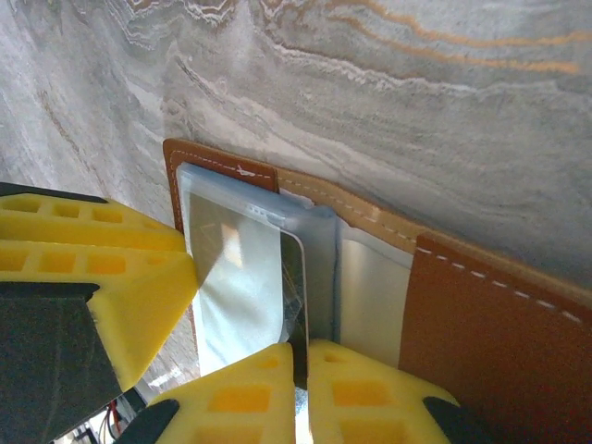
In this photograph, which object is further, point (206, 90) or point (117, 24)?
point (117, 24)

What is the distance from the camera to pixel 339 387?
0.231ft

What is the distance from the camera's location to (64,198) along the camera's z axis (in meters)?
0.128

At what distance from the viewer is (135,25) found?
0.409 feet

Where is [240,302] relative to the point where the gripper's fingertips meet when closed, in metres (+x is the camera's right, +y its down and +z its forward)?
(-0.018, -0.012, 0.012)

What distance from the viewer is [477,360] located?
0.063 m

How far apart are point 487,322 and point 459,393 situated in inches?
0.68

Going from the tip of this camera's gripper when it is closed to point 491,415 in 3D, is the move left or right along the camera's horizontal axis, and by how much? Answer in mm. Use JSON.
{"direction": "right", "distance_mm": 34}

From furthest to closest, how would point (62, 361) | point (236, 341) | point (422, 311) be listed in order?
1. point (236, 341)
2. point (62, 361)
3. point (422, 311)

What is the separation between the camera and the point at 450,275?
6.3 centimetres

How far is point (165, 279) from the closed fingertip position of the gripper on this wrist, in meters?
0.047

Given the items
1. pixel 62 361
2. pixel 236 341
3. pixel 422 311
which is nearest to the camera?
pixel 422 311

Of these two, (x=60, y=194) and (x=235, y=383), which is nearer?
(x=235, y=383)

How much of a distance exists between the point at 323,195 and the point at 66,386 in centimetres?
8.3

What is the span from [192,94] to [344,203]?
0.214 feet

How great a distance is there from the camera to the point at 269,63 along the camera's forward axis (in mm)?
85

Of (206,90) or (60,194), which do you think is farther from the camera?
(60,194)

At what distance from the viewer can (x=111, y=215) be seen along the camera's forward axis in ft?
0.432

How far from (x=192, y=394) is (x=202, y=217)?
0.056 meters

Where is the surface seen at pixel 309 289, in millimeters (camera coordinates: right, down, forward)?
(3, 15, 82)

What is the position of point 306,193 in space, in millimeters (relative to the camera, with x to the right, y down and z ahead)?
(2, -7, 87)

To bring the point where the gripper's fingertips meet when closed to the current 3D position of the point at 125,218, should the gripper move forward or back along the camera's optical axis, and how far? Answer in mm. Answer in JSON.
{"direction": "forward", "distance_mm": 37}

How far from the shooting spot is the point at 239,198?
93 millimetres

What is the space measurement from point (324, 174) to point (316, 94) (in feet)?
0.058

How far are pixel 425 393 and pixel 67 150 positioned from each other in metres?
0.262

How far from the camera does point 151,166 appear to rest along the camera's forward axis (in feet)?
0.498

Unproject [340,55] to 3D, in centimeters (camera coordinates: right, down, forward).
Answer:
(0.9, -3.3, 7.1)
